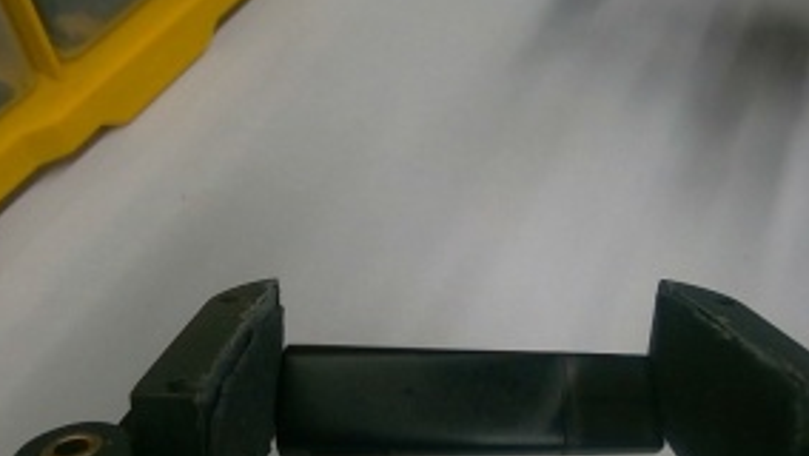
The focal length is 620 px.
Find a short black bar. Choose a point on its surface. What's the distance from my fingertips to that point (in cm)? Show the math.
Where the fingertips would meet: at (469, 320), depth ≈ 11.2 cm
Short black bar: at (374, 403), depth ≈ 8.3 cm
Ahead = object depth − fingertip depth = 8.3 − 11.2 = -2.9 cm
Right of the fingertips ≈ -1.5 cm
Down from the fingertips ≈ 0.9 cm
Total distance = √(ahead² + right² + down²) = √((-2.9)² + (-1.5)² + 0.9²) = 3.4 cm
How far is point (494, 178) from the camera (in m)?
0.230
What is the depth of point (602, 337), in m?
0.201
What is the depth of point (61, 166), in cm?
20.8
